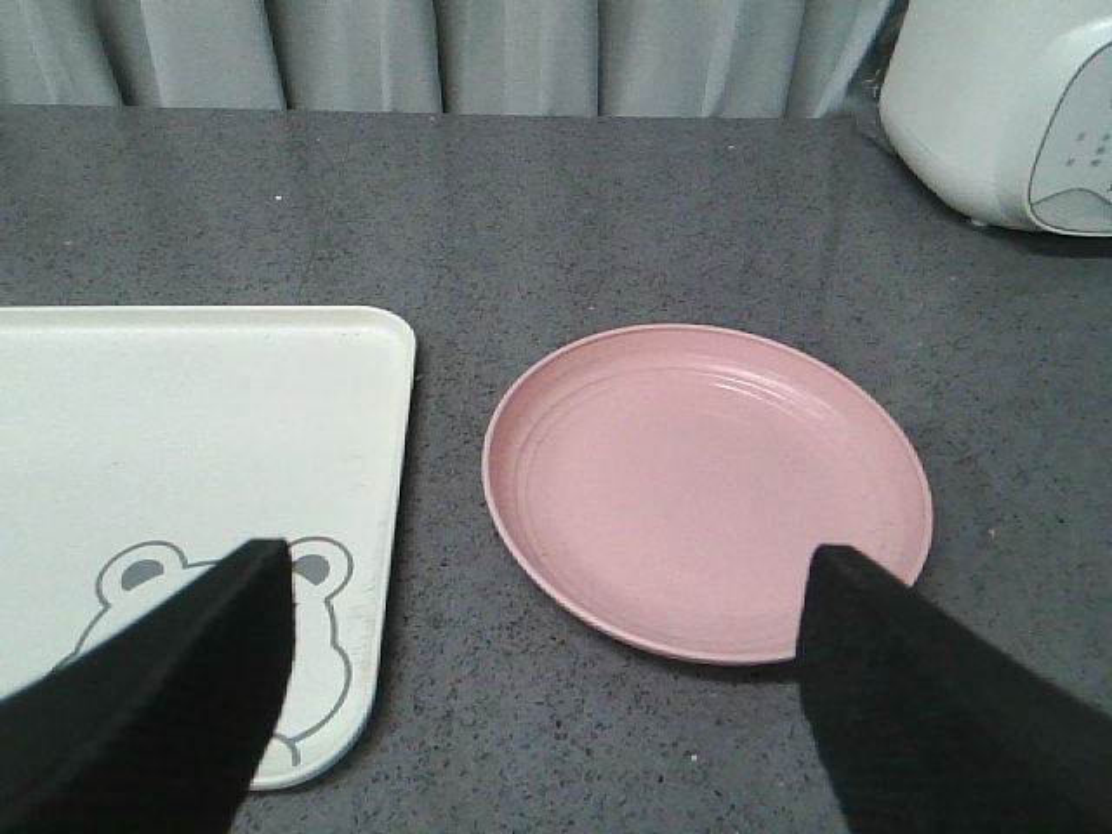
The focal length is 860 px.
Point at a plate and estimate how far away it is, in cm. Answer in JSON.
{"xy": [673, 468], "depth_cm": 41.6}
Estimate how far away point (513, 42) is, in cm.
68.7
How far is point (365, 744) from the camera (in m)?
0.32
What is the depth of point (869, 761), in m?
0.10
